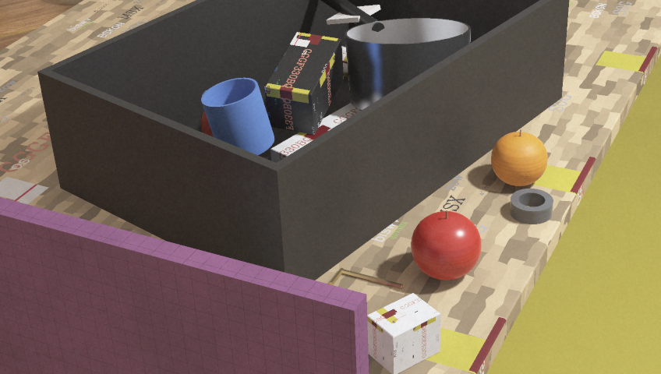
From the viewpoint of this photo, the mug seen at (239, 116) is 5 feet away.
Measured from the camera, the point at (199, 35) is 5 feet away.
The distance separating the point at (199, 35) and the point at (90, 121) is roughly 1 foot.
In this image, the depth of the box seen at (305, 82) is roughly 5 feet.
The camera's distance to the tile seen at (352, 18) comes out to 5 feet.
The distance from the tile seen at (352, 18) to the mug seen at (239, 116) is 1 foot.
